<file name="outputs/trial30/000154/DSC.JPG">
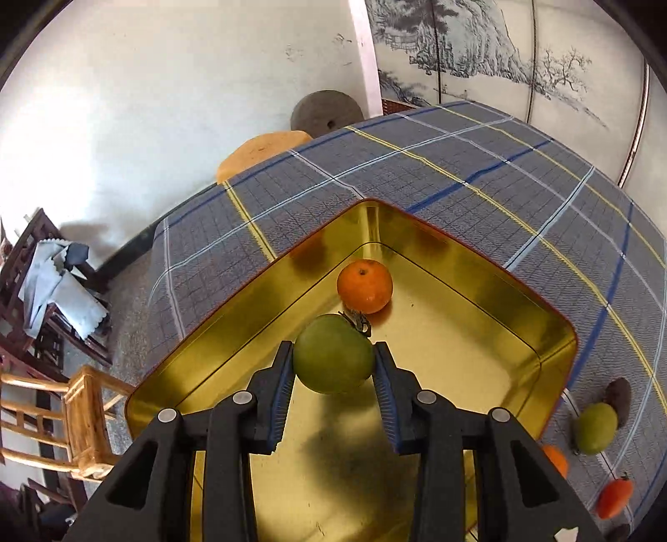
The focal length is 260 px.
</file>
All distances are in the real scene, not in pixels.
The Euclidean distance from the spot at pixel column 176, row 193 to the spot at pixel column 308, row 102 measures 95.2 centimetres.
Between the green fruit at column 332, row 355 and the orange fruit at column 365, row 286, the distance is 7.0 centimetres.
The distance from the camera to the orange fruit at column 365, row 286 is 16.3 centimetres.
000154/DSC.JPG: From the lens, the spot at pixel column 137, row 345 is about 100.1 centimetres away.
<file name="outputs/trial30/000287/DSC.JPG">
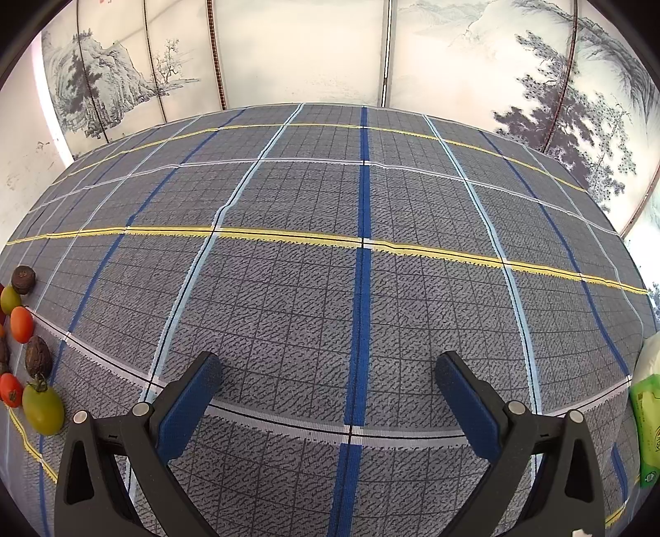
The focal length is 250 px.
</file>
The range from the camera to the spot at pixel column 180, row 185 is 21.0 centimetres.
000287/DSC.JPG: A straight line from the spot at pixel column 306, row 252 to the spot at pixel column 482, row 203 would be 16.6 centimetres long.
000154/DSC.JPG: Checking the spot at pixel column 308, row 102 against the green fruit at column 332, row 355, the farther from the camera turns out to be the spot at pixel column 308, row 102.
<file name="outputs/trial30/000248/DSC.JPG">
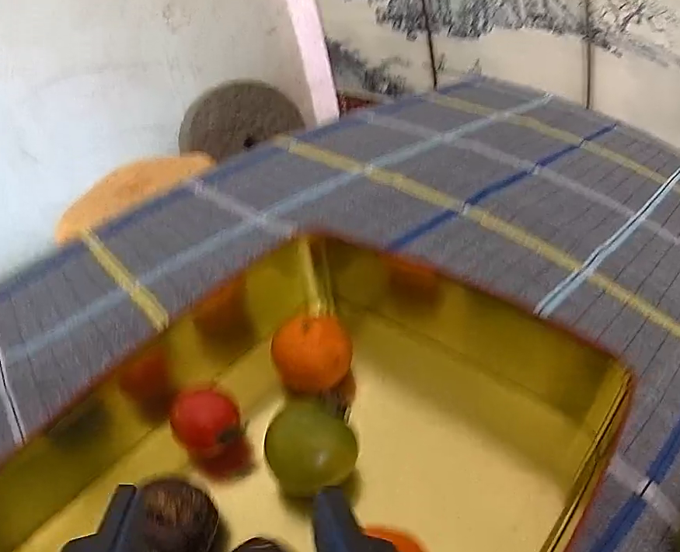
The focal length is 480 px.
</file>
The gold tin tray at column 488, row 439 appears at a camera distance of 19.3 centimetres.
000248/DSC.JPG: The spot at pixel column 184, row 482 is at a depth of 16.3 centimetres.
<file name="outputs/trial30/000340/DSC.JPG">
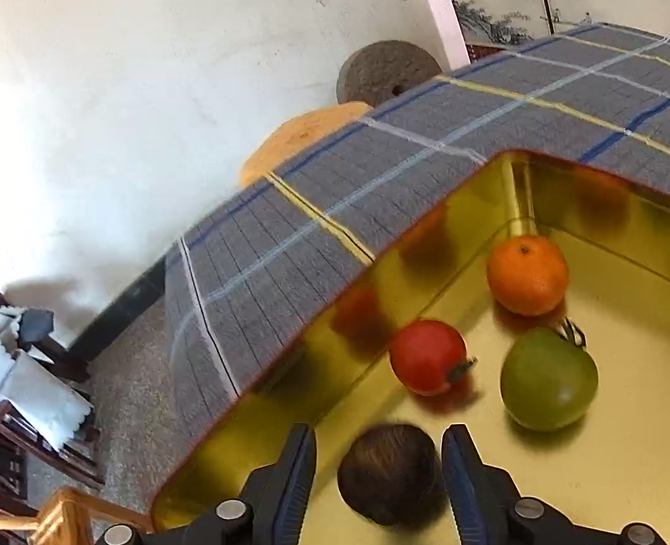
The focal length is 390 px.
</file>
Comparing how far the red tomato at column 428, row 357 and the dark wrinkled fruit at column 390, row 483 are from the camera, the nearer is the dark wrinkled fruit.
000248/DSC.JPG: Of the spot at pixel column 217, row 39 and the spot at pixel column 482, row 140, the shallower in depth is the spot at pixel column 482, row 140.
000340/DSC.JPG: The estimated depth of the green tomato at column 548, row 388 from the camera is 11.1 centimetres.
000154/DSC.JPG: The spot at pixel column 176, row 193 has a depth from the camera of 130.6 centimetres.
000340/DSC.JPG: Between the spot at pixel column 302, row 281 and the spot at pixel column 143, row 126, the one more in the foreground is the spot at pixel column 302, row 281.
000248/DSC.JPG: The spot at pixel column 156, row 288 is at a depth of 30.7 centimetres.
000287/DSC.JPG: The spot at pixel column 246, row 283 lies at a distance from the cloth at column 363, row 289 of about 6.7 centimetres.
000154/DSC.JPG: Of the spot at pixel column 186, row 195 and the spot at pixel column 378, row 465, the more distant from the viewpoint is the spot at pixel column 186, row 195.
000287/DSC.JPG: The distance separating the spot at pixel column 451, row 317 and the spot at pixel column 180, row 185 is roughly 25.9 centimetres.
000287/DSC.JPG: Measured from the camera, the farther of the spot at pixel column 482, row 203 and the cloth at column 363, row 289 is the spot at pixel column 482, row 203.
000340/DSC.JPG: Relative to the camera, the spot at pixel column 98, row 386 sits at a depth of 147.2 centimetres.
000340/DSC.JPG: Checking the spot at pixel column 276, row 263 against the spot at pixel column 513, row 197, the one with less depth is the spot at pixel column 513, row 197.
